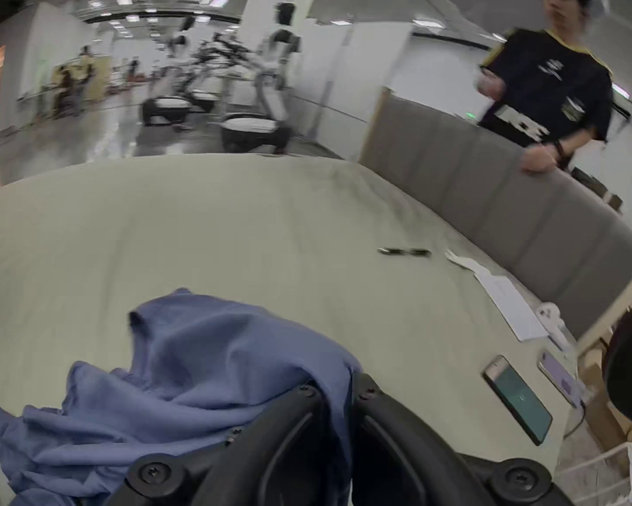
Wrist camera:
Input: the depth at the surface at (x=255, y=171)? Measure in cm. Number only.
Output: 72.0
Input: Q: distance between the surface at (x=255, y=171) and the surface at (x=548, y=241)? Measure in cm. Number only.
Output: 87.0
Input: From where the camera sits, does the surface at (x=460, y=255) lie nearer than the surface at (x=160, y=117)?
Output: yes
